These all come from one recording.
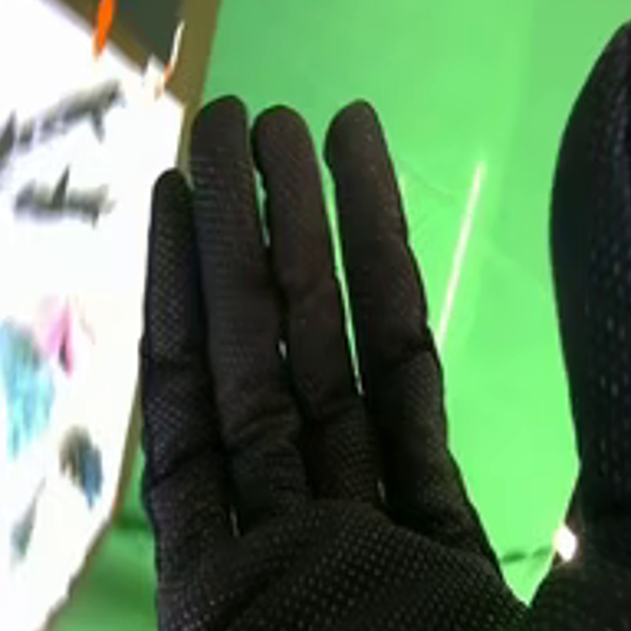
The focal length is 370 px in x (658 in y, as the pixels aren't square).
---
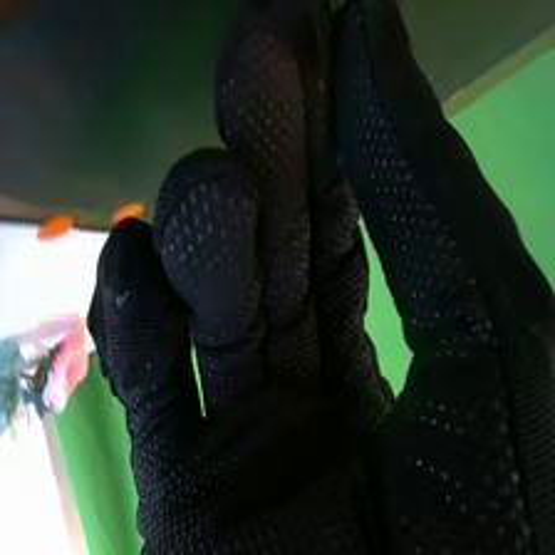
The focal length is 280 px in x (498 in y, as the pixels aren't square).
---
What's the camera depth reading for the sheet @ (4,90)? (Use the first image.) I'd say 8.1 in.
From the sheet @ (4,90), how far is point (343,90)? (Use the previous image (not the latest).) Straight line: 17.9 in.
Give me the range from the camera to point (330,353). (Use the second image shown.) It's 3.9 in away.
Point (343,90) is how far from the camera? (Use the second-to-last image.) The camera is 23.0 in from point (343,90).
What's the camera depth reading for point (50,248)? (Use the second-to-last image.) It's about 10.7 in away.
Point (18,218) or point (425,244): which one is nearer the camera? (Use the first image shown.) The closer one is point (18,218).
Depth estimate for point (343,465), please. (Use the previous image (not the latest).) 3.4 in or so.
